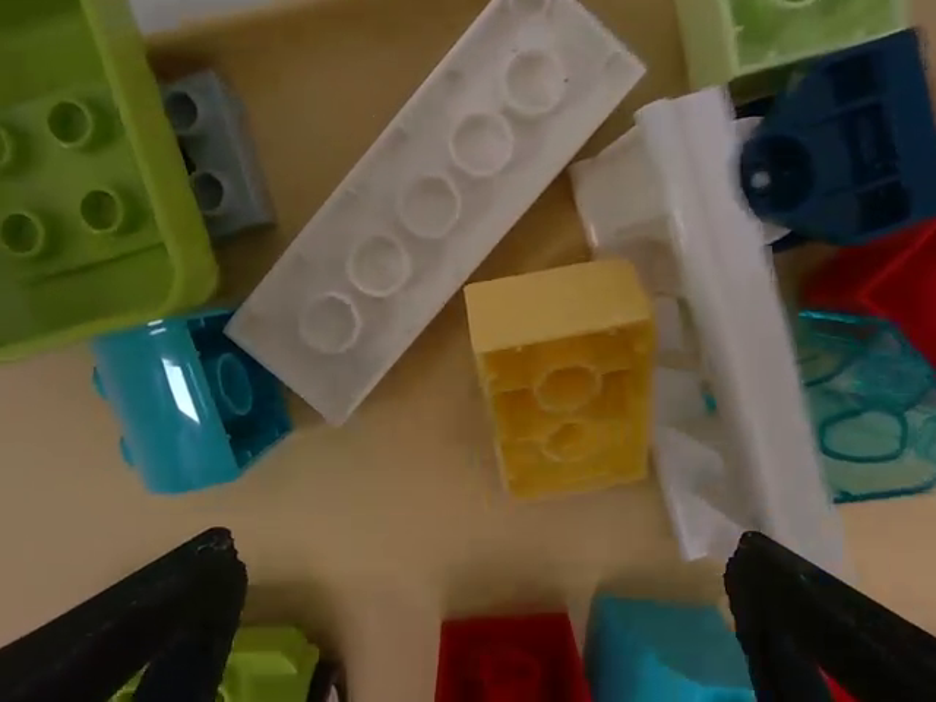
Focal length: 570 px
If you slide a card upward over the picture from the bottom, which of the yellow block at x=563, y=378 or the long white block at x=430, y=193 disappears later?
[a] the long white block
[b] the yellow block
a
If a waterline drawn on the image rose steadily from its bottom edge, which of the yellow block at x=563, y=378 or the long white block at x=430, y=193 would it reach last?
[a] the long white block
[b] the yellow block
a
